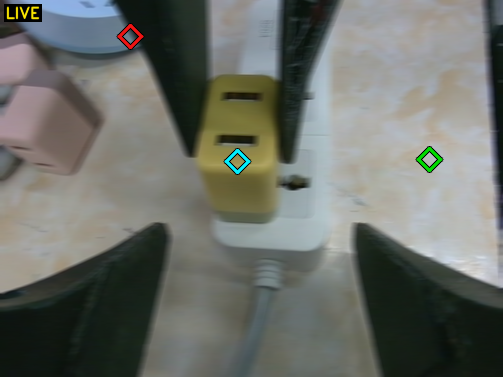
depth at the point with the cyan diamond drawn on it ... 4.1 in
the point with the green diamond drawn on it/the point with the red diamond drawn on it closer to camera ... the point with the green diamond drawn on it
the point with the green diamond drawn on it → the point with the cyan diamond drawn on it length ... 4.9 in
